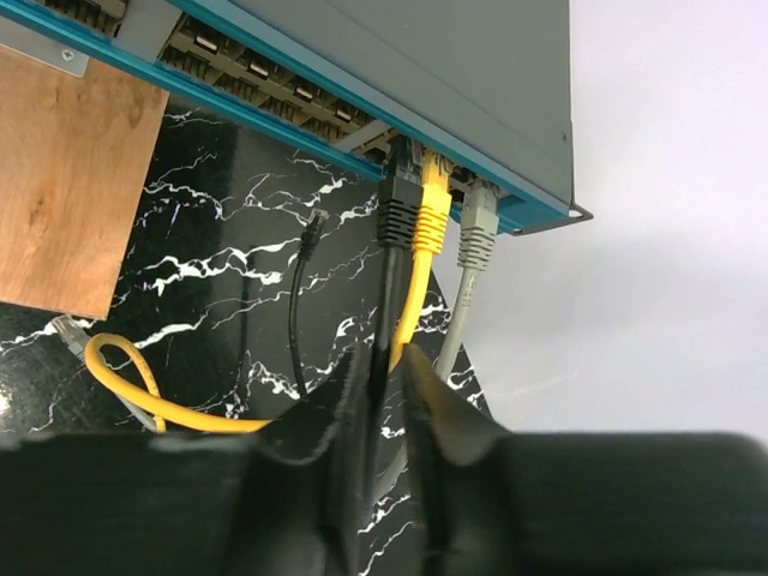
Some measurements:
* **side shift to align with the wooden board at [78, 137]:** Left 227 mm.
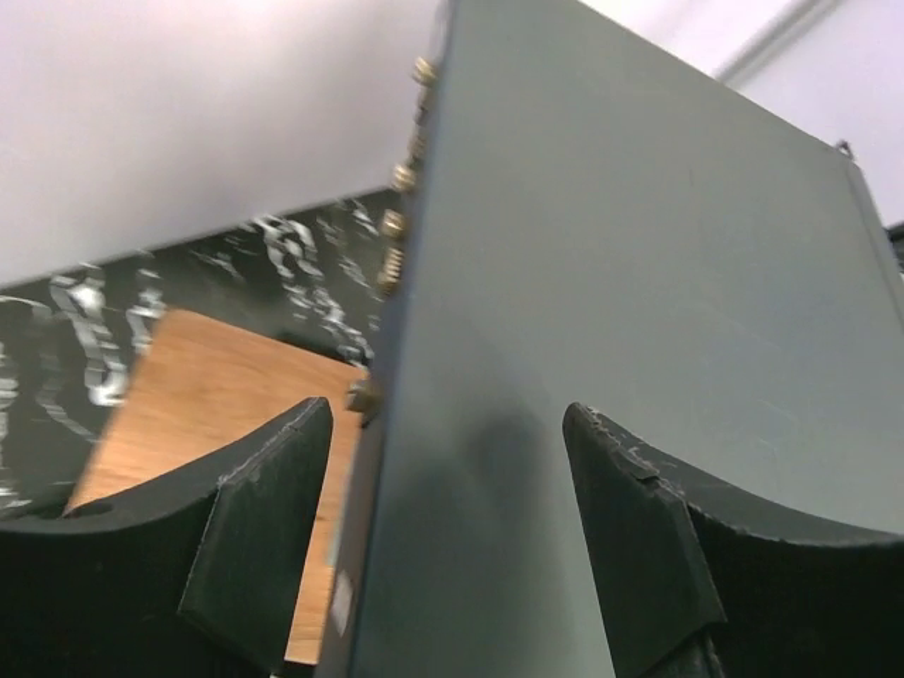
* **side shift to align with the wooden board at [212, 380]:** Left 181 mm.
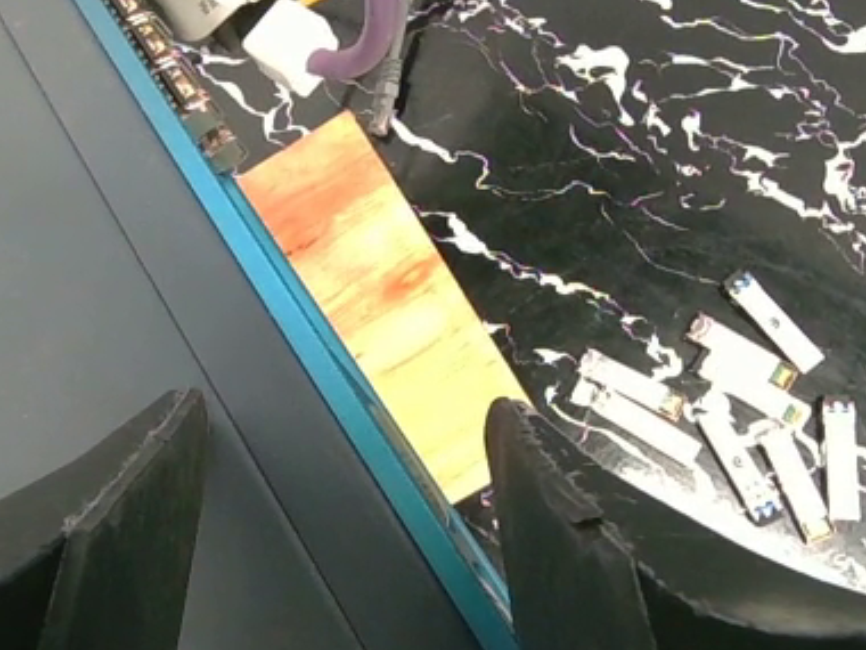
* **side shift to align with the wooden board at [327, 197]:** Left 18 mm.
